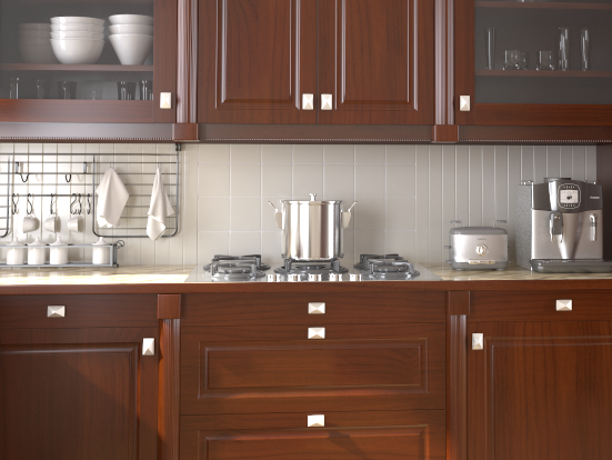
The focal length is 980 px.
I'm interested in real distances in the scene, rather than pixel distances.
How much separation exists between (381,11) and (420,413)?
4.29ft

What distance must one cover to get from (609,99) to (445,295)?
2.87 ft

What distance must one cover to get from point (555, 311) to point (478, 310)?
25 centimetres

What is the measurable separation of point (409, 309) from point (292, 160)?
0.83 m

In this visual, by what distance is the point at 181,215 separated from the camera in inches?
145

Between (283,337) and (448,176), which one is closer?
(283,337)

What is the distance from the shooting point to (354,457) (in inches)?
125

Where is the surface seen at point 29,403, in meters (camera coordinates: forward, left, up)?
(3.12, 0.83, -0.52)

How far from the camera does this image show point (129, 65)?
319 cm

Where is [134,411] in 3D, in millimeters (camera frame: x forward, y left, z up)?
(3140, 522, -552)

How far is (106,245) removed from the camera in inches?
140

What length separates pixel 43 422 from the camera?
313cm

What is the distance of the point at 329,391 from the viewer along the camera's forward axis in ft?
10.4

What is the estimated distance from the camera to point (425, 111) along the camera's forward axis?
323 cm

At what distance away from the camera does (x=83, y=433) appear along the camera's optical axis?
123 inches

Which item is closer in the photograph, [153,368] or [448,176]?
[153,368]

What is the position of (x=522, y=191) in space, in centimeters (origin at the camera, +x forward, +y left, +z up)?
(348, -78, 14)

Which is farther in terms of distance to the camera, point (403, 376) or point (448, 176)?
point (448, 176)

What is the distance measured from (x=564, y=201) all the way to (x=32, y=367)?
1808 millimetres

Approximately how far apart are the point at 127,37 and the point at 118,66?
0.32 ft

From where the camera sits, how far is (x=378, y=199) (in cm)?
370
